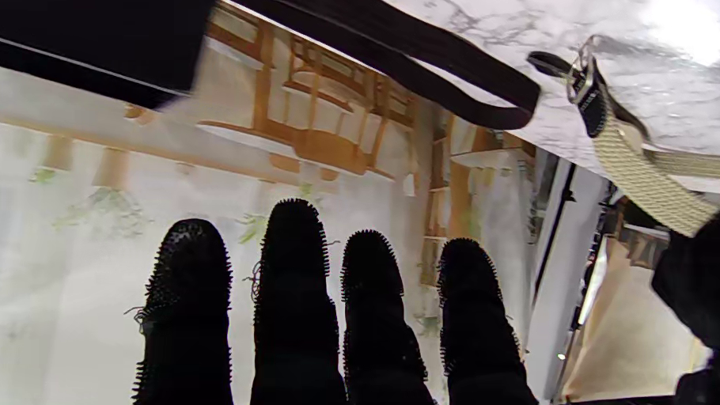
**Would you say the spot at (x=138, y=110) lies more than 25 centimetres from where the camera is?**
yes

